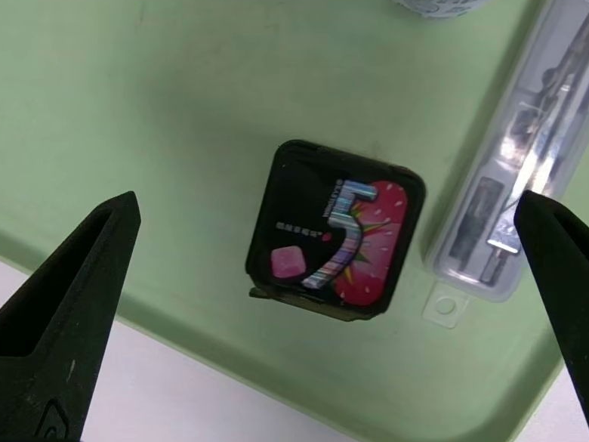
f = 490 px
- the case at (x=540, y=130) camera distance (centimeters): 19
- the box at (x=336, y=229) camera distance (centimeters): 13
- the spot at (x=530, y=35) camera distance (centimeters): 18
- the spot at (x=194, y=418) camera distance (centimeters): 23
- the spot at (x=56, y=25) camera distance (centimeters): 21
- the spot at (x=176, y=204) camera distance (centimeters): 21
